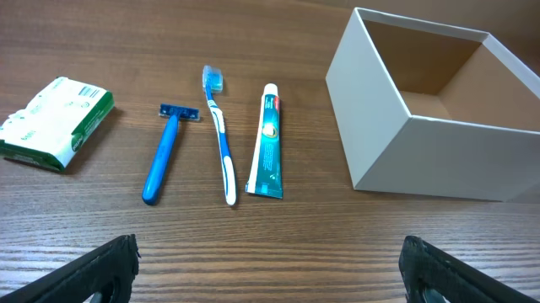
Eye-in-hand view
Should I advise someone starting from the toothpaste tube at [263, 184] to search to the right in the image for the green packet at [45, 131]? No.
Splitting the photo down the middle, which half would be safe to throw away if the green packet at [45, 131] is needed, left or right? Right.
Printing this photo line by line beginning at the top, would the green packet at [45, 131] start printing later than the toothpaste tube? No.
